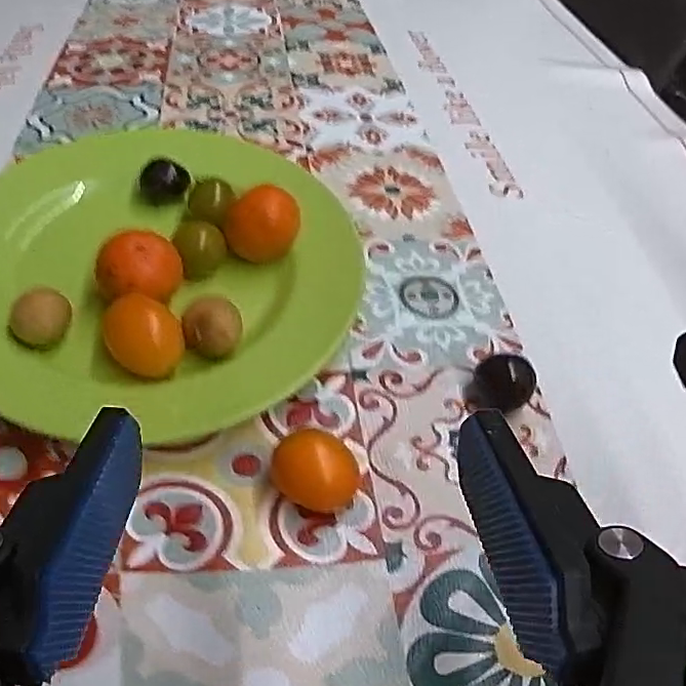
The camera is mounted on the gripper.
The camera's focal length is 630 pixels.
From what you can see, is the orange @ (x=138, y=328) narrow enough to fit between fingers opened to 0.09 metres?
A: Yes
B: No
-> A: Yes
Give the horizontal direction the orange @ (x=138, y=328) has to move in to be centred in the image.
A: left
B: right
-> B: right
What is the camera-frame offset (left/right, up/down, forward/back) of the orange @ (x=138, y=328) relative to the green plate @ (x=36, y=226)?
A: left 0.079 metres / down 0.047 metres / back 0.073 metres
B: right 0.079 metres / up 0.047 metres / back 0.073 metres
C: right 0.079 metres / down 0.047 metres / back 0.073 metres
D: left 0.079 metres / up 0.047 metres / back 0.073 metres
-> C: right 0.079 metres / down 0.047 metres / back 0.073 metres
